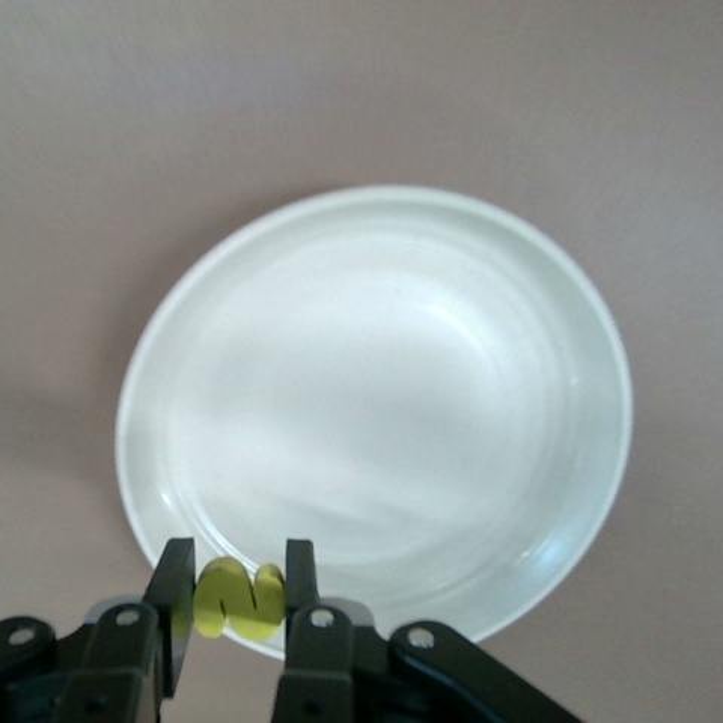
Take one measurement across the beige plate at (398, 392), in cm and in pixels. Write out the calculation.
Physical size ≈ 19.4 cm
Edge pixels: (144, 333), (622, 472)
Size in the image = √((622 - 144)² + (472 - 333)²) = 498 px
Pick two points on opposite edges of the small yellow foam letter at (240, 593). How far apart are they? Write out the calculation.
Physical size ≈ 1.7 cm
Edge pixels: (236, 633), (243, 565)
Size in the image = √((243 - 236)² + (633 - 565)²) = 68 px
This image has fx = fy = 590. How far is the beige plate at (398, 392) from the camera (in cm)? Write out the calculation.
Distance from the camera = focal length · physical size / size in the image = 590 · 19.4 / 498 = 23.0 cm
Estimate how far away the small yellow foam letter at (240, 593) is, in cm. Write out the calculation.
Distance from the camera = focal length · physical size / size in the image = 590 · 1.7 / 68 = 14.8 cm
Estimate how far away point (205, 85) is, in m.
0.209
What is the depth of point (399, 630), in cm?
11.3
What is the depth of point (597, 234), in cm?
23.2
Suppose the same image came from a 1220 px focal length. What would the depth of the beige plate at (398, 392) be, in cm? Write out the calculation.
Distance from the camera = focal length · physical size / size in the image = 1220 · 19.4 / 498 = 47.5 cm
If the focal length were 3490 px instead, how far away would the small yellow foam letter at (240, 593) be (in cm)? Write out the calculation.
Distance from the camera = focal length · physical size / size in the image = 3490 · 1.7 / 68 = 87.2 cm
